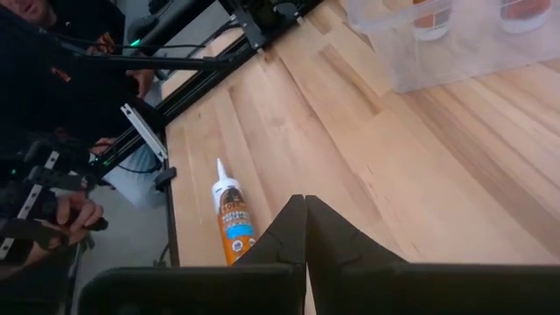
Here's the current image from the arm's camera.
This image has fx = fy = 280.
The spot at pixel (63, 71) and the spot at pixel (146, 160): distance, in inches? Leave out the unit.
16.8
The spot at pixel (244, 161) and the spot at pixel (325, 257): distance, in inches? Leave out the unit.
17.8
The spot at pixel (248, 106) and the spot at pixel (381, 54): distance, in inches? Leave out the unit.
11.8
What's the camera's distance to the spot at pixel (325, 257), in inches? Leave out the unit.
2.9
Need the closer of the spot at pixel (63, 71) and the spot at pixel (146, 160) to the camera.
spot at pixel (63, 71)
